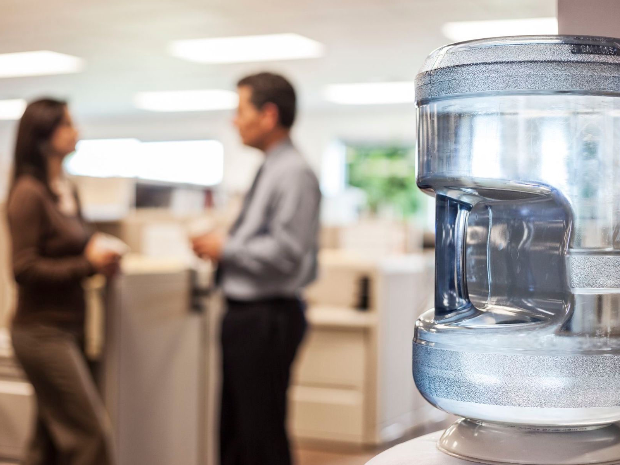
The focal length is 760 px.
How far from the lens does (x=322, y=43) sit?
632 centimetres

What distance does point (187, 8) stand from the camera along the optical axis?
5399 millimetres

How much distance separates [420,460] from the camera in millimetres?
692

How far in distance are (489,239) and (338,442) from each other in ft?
11.0

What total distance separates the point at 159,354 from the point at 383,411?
1.71m

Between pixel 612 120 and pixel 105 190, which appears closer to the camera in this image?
pixel 612 120

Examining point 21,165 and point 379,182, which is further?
point 379,182

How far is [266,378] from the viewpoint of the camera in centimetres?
219

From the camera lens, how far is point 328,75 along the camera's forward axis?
765cm

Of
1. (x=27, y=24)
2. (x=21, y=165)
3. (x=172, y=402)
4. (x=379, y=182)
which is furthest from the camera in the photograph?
(x=379, y=182)

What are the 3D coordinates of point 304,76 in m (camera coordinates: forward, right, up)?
(7.65, -0.06, 1.57)

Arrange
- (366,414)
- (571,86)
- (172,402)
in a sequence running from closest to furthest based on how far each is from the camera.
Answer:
1. (571,86)
2. (172,402)
3. (366,414)

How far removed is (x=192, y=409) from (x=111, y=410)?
44 cm

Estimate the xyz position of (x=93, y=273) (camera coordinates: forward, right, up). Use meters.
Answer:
(2.20, -0.62, -0.12)

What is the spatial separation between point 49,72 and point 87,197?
3832 mm

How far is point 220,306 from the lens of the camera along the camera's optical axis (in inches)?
116

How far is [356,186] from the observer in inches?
416

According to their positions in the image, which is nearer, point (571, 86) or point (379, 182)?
point (571, 86)

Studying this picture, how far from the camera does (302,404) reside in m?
4.04

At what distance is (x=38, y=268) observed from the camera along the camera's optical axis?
6.89 ft

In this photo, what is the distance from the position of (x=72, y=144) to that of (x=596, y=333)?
1903 mm

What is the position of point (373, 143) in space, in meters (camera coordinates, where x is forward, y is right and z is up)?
(10.35, 0.87, 1.22)

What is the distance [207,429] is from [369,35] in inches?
158
